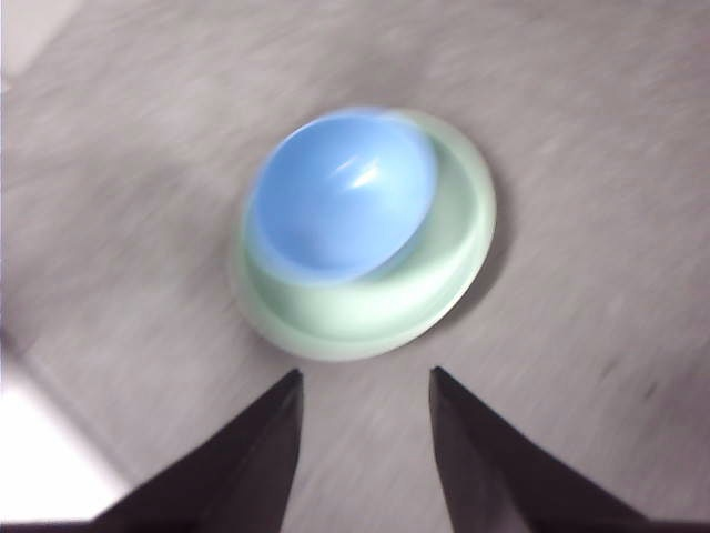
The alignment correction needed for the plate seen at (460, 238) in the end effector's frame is 0.070 meters right and 0.040 meters down.
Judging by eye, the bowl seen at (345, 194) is 0.404 meters from the camera.
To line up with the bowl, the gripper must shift left.
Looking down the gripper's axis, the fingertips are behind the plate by 0.239 meters.
